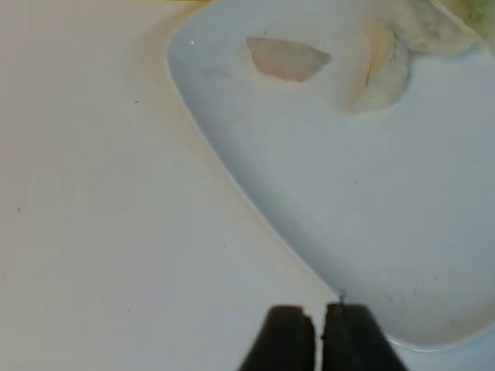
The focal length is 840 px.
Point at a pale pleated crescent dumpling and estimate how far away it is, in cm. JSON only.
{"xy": [287, 61], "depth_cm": 48.4}
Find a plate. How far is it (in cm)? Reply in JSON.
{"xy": [445, 201], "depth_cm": 45.0}
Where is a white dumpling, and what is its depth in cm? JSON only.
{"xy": [433, 33], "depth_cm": 49.7}
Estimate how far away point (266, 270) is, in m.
0.428
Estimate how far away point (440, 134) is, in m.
0.470
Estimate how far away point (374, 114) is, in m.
0.474
